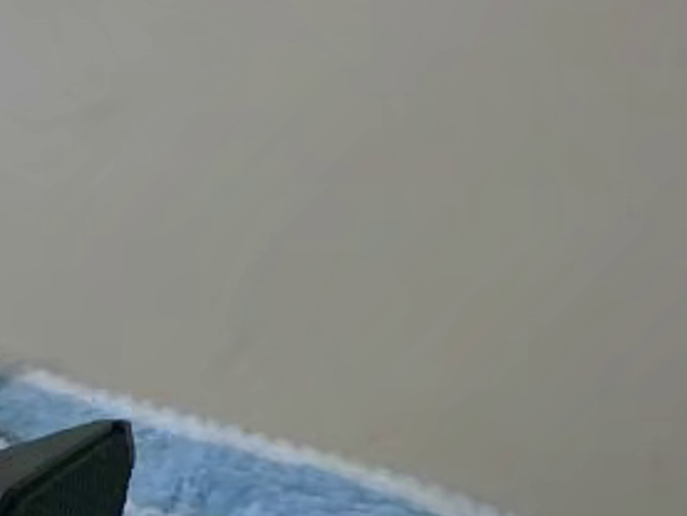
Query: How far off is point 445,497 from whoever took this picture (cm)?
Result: 20.2 cm
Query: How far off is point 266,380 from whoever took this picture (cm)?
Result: 25.3 cm
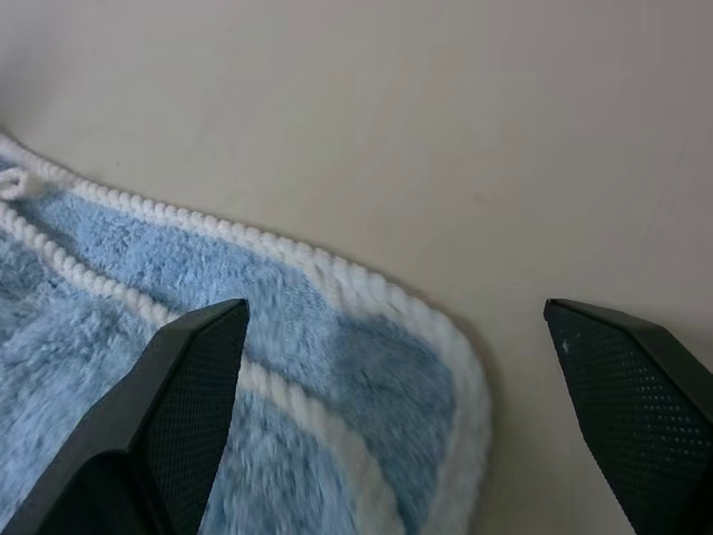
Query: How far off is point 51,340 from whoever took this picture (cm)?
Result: 12.5 cm
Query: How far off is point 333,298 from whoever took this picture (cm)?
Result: 11.8 cm
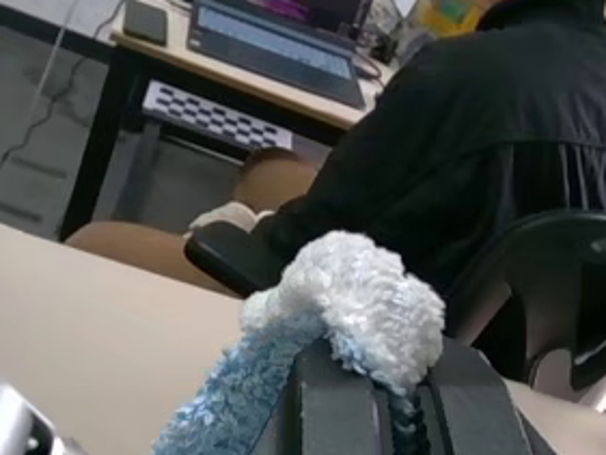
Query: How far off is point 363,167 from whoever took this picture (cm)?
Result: 95.3 cm
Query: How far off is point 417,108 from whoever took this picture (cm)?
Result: 93.0 cm
